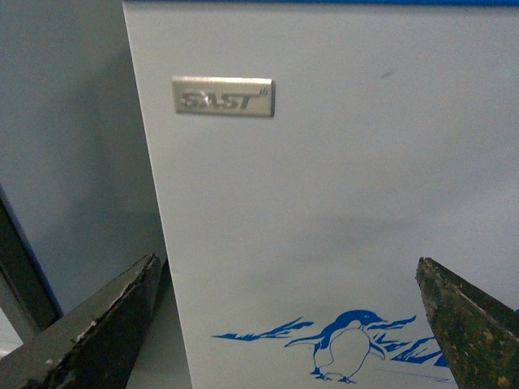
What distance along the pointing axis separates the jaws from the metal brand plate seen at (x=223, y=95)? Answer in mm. 150 millimetres or so.
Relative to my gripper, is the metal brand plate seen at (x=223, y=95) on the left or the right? Should be left.
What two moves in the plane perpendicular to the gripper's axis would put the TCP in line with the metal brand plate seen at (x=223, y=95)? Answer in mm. It's 33 millimetres left and 21 millimetres up in the gripper's frame.
